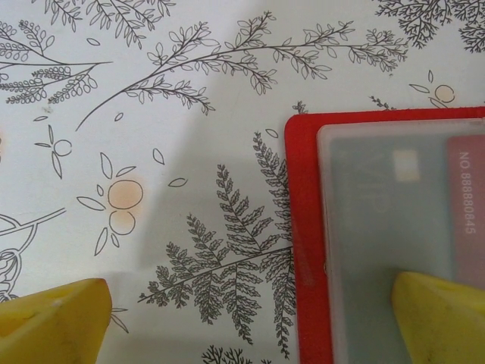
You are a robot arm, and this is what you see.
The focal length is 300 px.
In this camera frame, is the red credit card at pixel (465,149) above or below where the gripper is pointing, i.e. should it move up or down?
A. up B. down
A. up
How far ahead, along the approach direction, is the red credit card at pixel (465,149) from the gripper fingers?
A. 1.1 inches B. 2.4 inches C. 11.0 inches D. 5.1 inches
A. 1.1 inches
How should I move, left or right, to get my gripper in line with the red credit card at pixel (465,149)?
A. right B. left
A. right
